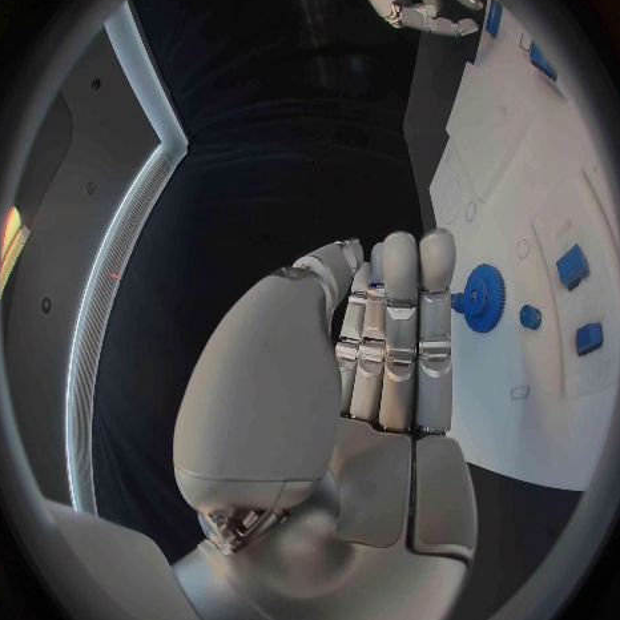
Give the 3D distance separating point (311, 168) and point (230, 188). Report lengths in centimeters. 42.5
Of the two, point (311, 168) and point (221, 137), which is closest to the camera? point (311, 168)
Is point (258, 145) out past 200cm from the camera? (Y/N) N
Is point (230, 188) nearer the camera than point (466, 335) is? (Y/N) N
How far from the camera would you say point (454, 201) is in centimeters? 20.3
How far does the camera sit from point (269, 181) in centimeters? 78.7
distance point (258, 145) and point (269, 181)
Report lengths in centimeters. 25.6
